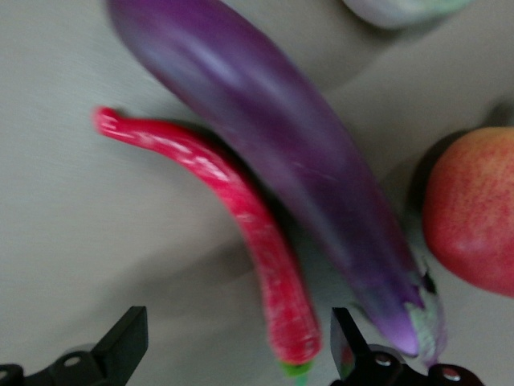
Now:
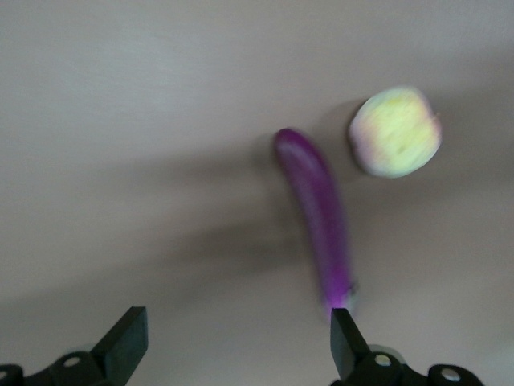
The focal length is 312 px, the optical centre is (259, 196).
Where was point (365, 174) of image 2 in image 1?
[397, 41]
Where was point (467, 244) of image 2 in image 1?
out of view
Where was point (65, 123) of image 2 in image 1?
out of view
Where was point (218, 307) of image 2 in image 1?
[201, 375]
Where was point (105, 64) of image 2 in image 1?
out of view
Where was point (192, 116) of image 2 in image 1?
out of view
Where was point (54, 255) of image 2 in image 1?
out of view
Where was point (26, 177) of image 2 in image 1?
out of view
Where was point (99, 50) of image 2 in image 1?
out of view
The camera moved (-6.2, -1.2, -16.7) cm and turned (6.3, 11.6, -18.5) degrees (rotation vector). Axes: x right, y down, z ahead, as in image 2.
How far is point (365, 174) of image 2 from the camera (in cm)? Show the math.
In image 1: (397, 41)
Lens distortion: small
Corrected for the turn = (397, 41) rotated by (-6.3, -11.6, 18.5) degrees = (355, 127)
Shift in y = 127 - 174 = -47 px
Pixels from centre = 127 - 196 = -69 px
Depth = (focal length × move down - pixels from centre × move ahead) / shift = (312 × (-1.2) - (-69) × (-16.7)) / (-47) = (-374.4 - 1152.3) / (-47) = -1526.7 / (-47) = 32.5 cm
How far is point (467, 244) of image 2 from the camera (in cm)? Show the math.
In image 1: out of view, so can't triangulate
Estimated depth ≈ 37.9 cm
